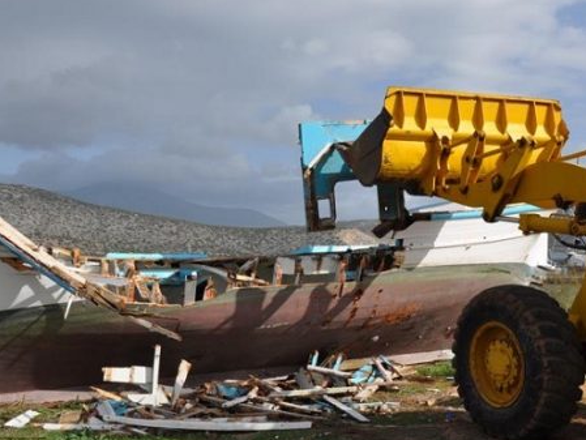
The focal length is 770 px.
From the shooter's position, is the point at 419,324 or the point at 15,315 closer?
the point at 15,315

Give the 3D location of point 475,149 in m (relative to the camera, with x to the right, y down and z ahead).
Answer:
(1.57, -0.61, 6.61)

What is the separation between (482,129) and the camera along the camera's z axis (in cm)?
731

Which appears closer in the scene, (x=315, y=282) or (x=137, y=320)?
(x=137, y=320)

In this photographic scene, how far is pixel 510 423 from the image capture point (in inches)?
216

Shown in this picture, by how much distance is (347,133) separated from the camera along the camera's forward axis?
879 centimetres

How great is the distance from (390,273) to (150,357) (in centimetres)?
289

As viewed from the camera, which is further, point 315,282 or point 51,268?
point 315,282

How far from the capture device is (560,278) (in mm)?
13355

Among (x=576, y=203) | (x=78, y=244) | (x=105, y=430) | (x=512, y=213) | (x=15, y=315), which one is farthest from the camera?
(x=78, y=244)

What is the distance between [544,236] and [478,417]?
5716 millimetres

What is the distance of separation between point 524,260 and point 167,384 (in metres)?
5.23

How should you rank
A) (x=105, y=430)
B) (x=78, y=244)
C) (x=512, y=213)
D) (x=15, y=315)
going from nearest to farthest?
1. (x=105, y=430)
2. (x=15, y=315)
3. (x=512, y=213)
4. (x=78, y=244)

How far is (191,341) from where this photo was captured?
26.2 ft

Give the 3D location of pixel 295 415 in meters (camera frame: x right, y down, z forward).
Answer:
(0.02, 1.74, 6.79)

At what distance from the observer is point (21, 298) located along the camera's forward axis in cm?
762

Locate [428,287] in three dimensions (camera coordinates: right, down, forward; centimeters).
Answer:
(164, 82, 927)

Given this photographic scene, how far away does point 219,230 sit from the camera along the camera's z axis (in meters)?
14.5

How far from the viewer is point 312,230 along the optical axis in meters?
8.63

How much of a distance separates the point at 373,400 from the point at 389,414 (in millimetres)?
656

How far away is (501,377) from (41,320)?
14.7 ft

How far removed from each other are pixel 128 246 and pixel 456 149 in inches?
282

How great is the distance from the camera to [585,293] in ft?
18.1
